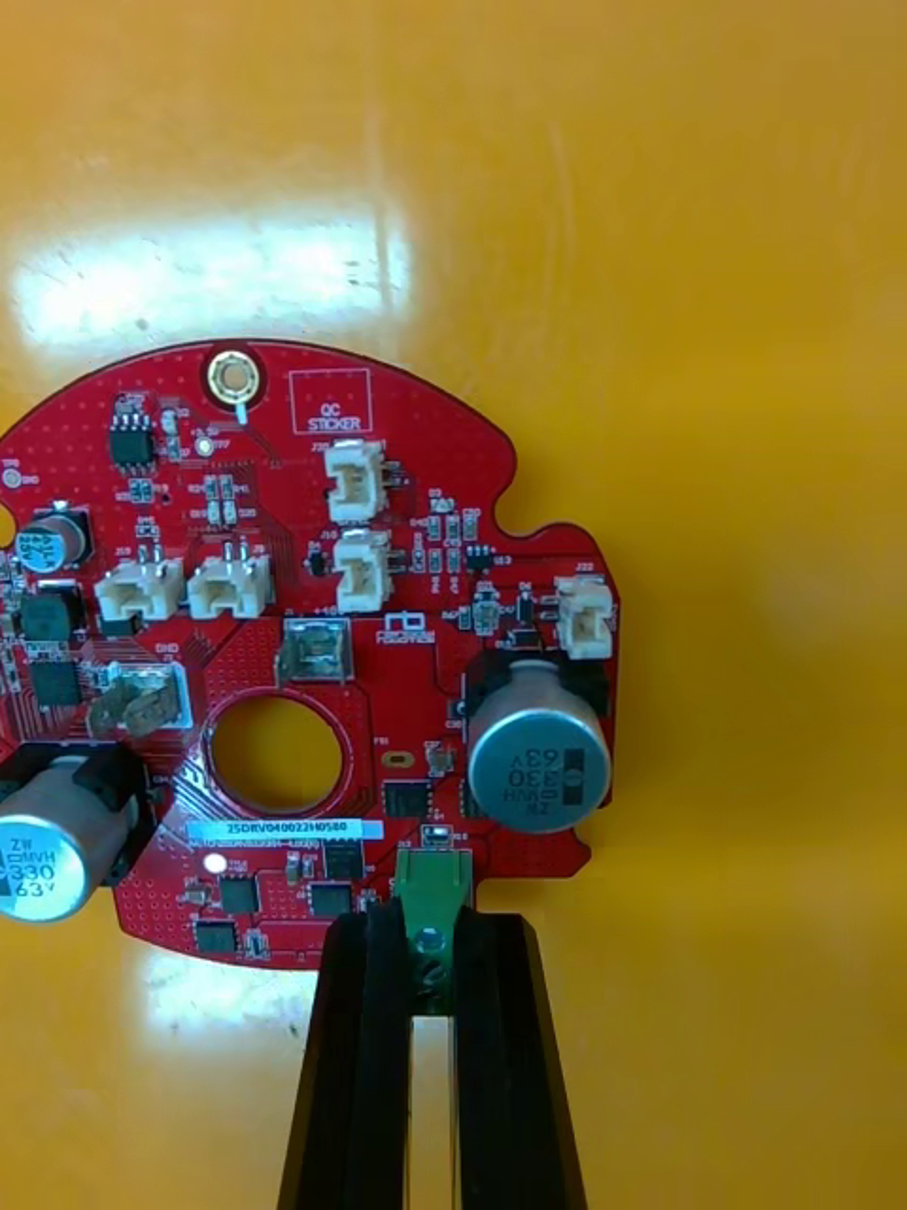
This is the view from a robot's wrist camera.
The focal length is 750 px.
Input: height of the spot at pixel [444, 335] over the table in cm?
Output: It's 0.0 cm up.
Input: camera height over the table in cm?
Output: It's 10.4 cm up.
